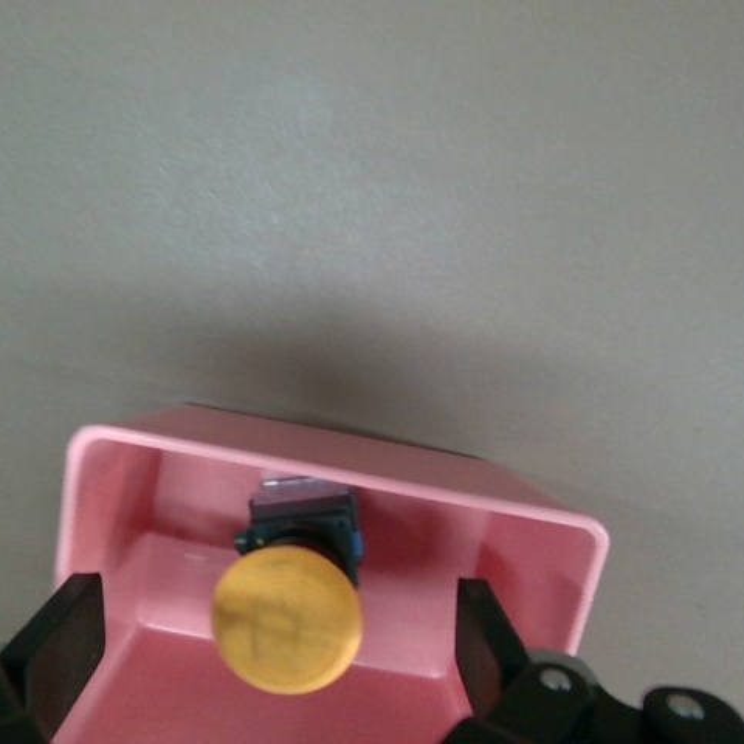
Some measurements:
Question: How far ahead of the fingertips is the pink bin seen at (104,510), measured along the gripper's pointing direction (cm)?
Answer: 1.5 cm

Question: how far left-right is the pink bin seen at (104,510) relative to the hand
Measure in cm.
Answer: left: 5.4 cm

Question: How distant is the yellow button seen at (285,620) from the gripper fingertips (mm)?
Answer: 16 mm

